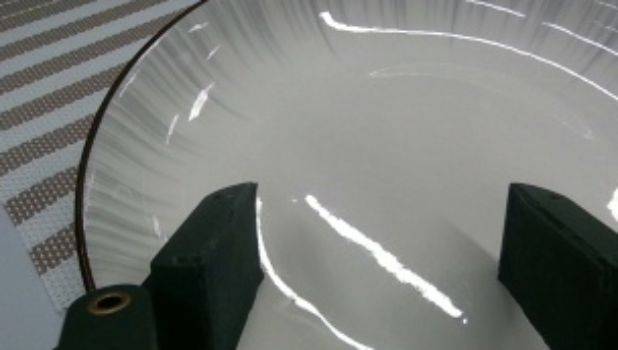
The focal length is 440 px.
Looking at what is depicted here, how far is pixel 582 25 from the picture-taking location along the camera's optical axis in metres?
0.148

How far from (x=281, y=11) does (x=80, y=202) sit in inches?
3.80

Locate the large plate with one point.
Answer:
(482, 98)

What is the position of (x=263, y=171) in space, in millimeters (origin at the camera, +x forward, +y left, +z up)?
(133, 13, 1)

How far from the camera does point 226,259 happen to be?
0.074 m

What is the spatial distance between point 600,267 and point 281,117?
0.344 ft

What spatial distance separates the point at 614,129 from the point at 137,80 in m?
0.142

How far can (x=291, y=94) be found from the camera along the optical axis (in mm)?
151

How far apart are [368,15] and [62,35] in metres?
0.140

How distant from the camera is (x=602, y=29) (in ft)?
0.473

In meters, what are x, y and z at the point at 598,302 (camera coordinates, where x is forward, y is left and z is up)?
(0.060, -0.042, -0.019)

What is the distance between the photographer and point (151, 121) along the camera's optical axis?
123mm

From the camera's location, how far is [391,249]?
0.381 feet

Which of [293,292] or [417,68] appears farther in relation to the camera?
[417,68]

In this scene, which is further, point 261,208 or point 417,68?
point 417,68

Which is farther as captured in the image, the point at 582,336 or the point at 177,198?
the point at 177,198

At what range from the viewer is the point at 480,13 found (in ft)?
0.533

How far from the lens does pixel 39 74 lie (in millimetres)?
191
